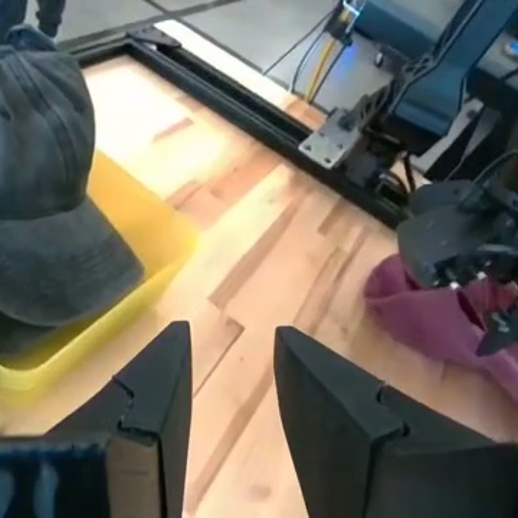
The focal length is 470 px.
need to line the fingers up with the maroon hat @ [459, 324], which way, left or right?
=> right
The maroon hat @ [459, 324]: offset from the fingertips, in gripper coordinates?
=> 227mm to the right; 138mm down; 280mm forward
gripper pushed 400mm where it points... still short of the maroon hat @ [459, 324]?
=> no
